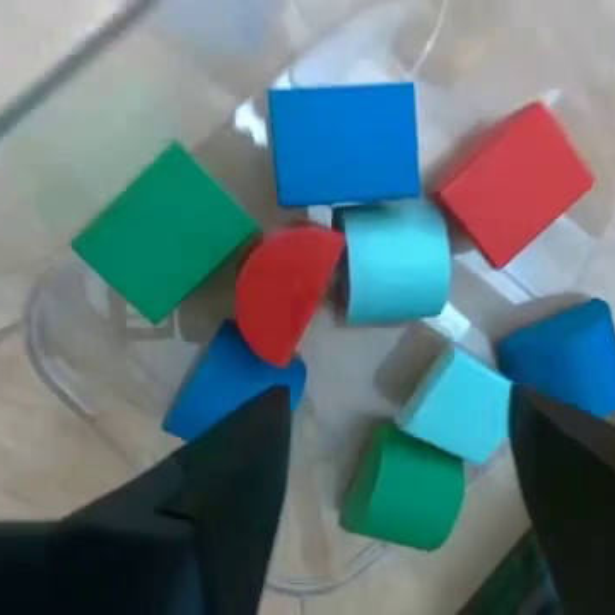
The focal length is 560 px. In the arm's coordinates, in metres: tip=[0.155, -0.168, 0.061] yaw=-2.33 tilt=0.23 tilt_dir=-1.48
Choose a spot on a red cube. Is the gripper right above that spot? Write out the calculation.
Red cube: at (516, 183)
Going straight down, the gripper lands at: (348, 325)
Gap right in the image: about 0.044 m
Gap up in the image: about 0.044 m
Image right, in the arm's axes = (cos(yaw), sin(yaw)) = (cos(-2.33), sin(-2.33)) = (-0.688, -0.725)
Image up, in the arm's axes = (-sin(yaw), cos(yaw)) = (0.725, -0.688)
Move = gap right * image right + gap up * image up = 0.044 * (-0.688, -0.725) + 0.044 * (0.725, -0.688) = (0.002, -0.062) m
New position = tip + move = (0.155, -0.168) + (0.002, -0.062) = (0.157, -0.230) m
Distance to move = sqrt(0.002^2 + (-0.062)^2) = 0.062 m
Lined up (within 0.02 m)? 0.062 >= 0.02, so no
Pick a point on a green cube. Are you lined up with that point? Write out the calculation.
Green cube: at (166, 231)
Going straight down, the gripper lands at: (348, 325)
Gap right in the image: about -0.052 m
Gap up in the image: about 0.031 m
Image right, in the arm's axes = (cos(yaw), sin(yaw)) = (cos(-2.33), sin(-2.33)) = (-0.688, -0.725)
Image up, in the arm's axes = (-sin(yaw), cos(yaw)) = (0.725, -0.688)
Move = gap right * image right + gap up * image up = -0.052 * (-0.688, -0.725) + 0.031 * (0.725, -0.688) = (0.058, 0.016) m
New position = tip + move = (0.155, -0.168) + (0.058, 0.016) = (0.213, -0.152) m
Distance to move = sqrt(0.058^2 + 0.016^2) = 0.060 m
Lined up (within 0.02 m)? 0.060 >= 0.02, so no
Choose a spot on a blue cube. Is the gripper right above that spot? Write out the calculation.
Blue cube: at (342, 144)
Going straight down, the gripper lands at: (348, 325)
Gap right in the image: about -0.006 m
Gap up in the image: about 0.054 m
Image right, in the arm's axes = (cos(yaw), sin(yaw)) = (cos(-2.33), sin(-2.33)) = (-0.688, -0.725)
Image up, in the arm's axes = (-sin(yaw), cos(yaw)) = (0.725, -0.688)
Move = gap right * image right + gap up * image up = -0.006 * (-0.688, -0.725) + 0.054 * (0.725, -0.688) = (0.043, -0.033) m
New position = tip + move = (0.155, -0.168) + (0.043, -0.033) = (0.198, -0.201) m
Distance to move = sqrt(0.043^2 + (-0.033)^2) = 0.054 m
Lined up (within 0.02 m)? 0.054 >= 0.02, so no
